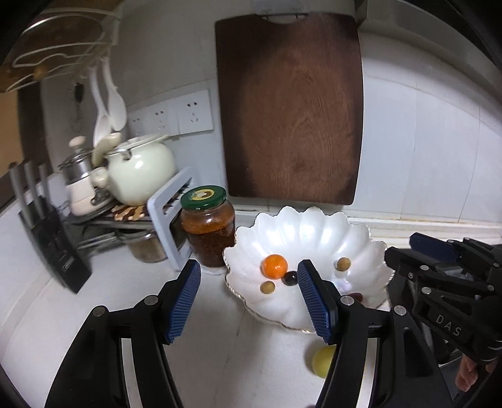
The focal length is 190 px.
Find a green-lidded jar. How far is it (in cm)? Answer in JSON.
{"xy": [208, 216], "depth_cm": 31.7}
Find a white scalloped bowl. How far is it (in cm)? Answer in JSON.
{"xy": [317, 237], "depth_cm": 39.7}
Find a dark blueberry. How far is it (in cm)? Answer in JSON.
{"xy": [290, 278], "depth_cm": 30.3}
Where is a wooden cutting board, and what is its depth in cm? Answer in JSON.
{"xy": [290, 83], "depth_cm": 27.3}
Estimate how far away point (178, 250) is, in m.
0.355
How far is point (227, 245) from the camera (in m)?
0.350
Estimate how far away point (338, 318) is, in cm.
6.6
